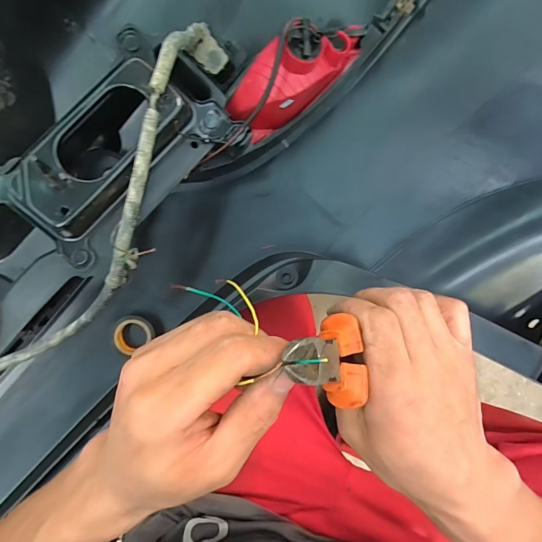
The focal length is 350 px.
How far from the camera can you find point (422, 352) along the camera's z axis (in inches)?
8.25

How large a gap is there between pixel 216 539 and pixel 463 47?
591 millimetres

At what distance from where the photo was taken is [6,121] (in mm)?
361

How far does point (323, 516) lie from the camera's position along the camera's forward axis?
436 mm

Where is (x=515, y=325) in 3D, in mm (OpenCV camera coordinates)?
(289, 65, 414)

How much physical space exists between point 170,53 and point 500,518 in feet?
1.428

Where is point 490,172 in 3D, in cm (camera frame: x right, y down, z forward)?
(24.8, -11.1, 39.5)

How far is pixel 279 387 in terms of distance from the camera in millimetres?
185

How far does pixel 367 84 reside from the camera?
1.304 ft

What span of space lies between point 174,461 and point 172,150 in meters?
0.290

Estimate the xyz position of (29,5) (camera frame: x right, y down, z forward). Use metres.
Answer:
(-0.218, -0.240, 0.316)

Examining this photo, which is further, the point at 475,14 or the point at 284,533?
the point at 284,533

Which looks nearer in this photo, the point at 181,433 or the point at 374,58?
the point at 181,433

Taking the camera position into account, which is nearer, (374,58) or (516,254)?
(374,58)

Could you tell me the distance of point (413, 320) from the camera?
0.696 feet

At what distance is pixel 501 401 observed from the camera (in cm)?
91.0

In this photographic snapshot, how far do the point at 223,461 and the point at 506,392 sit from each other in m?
0.994

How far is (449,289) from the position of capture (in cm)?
45.7

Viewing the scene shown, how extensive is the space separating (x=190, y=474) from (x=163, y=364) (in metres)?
0.057

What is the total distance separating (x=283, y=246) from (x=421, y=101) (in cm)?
22.9

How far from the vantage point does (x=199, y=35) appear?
37.4cm

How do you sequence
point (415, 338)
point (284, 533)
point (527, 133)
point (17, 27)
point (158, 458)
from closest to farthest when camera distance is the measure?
1. point (158, 458)
2. point (415, 338)
3. point (17, 27)
4. point (527, 133)
5. point (284, 533)

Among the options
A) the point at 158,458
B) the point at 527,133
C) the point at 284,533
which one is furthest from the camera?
the point at 284,533
